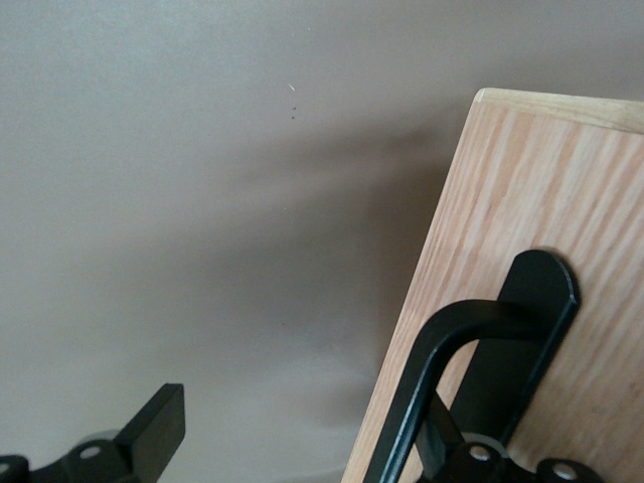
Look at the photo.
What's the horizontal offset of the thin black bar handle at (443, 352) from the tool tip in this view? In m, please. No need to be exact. 0.05 meters to the right
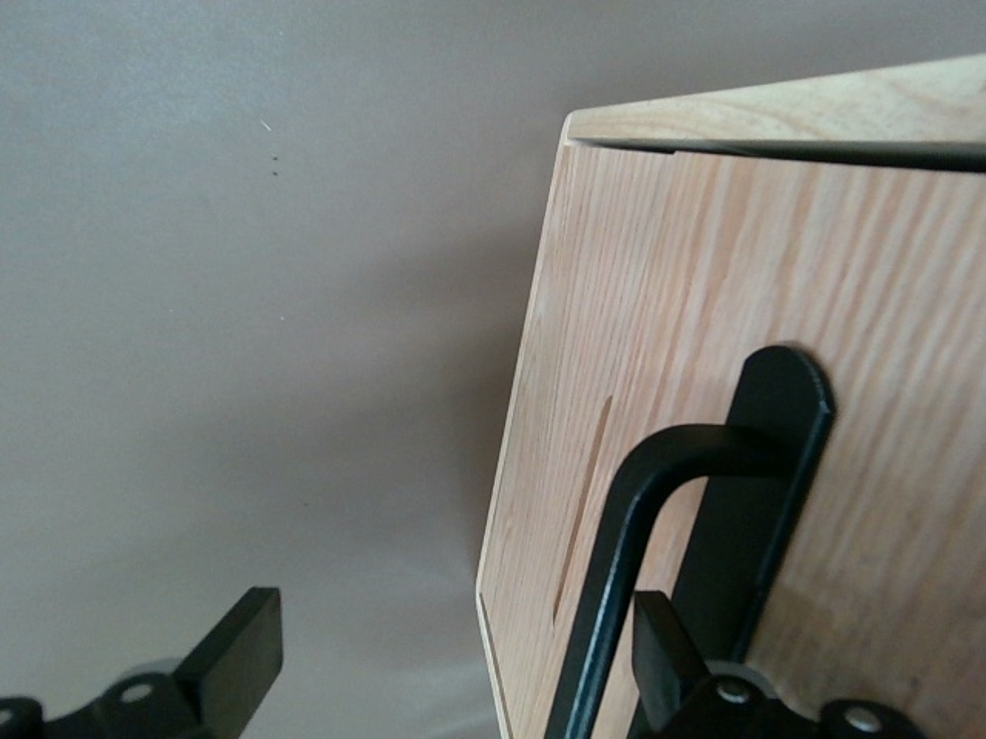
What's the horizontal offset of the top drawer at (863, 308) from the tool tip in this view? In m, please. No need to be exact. 0.08 meters to the right
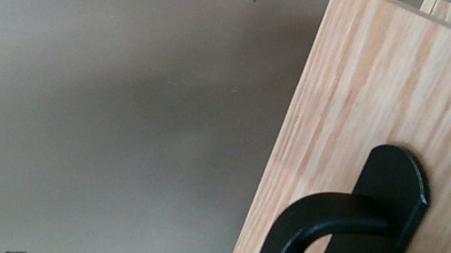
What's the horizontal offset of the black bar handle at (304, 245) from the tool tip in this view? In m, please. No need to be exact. 0.05 meters to the right
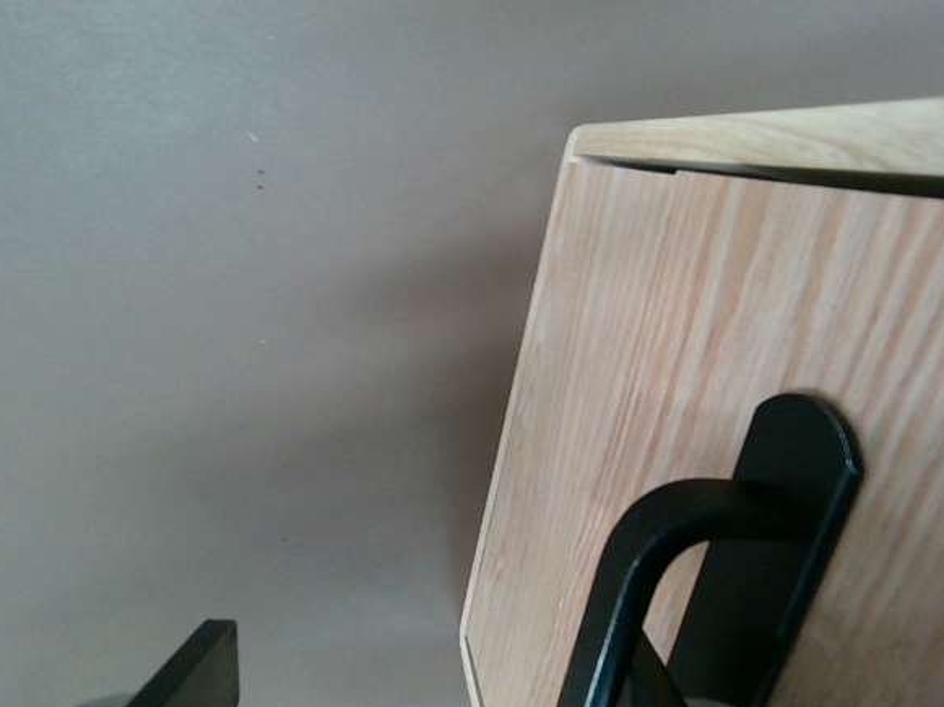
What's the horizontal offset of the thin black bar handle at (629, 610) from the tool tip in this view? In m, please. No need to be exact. 0.05 meters to the right
